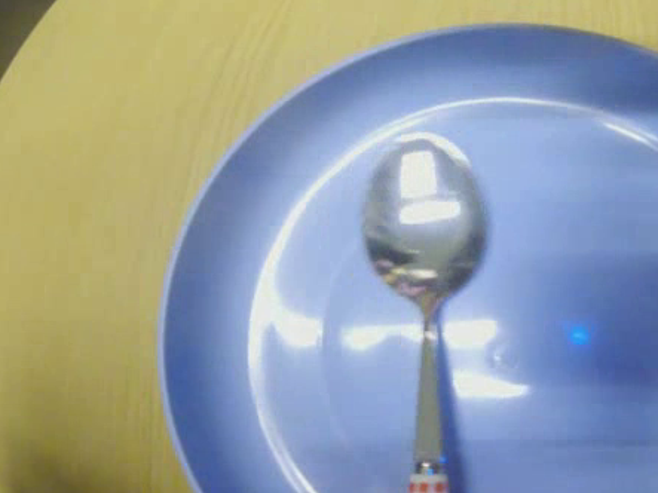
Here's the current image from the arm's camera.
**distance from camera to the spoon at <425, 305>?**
Around 0.143 m.

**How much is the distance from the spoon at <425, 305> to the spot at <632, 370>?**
Around 0.067 m, point to point.

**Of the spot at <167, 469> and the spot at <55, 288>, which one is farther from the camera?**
The spot at <55, 288> is further.

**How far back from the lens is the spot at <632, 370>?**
About 0.117 m.

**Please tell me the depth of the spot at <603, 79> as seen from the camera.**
Maybe 0.127 m.

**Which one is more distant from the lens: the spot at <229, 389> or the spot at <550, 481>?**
The spot at <229, 389>, it's more distant.

